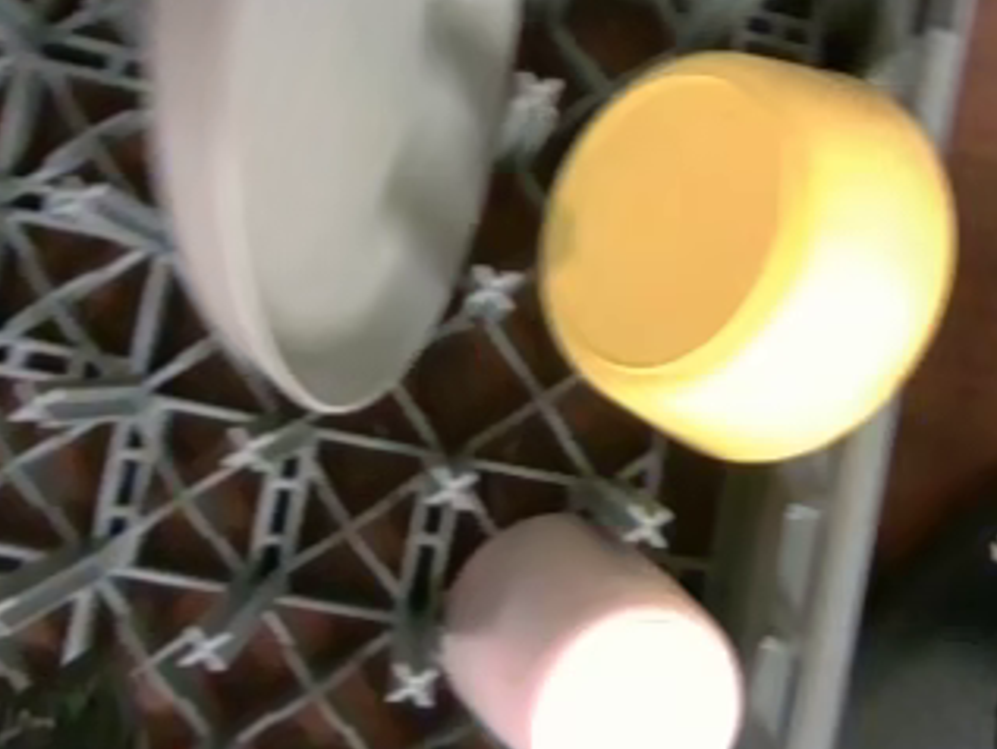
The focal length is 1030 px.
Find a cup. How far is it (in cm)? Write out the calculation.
Pixel: (586, 649)
Edge pixels: (512, 747), (674, 585)
Apparent span = √((674 - 512)² + (747 - 585)²) = 229 px
Actual span ≈ 5.9 cm
Distance from the camera = focal length × actual span / apparent span = 1030 × 5.9 / 229 = 26.5 cm
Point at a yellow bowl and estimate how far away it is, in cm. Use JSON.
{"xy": [746, 237], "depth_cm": 25.3}
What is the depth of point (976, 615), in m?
0.380
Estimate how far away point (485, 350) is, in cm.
35.5
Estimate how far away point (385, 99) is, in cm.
29.2
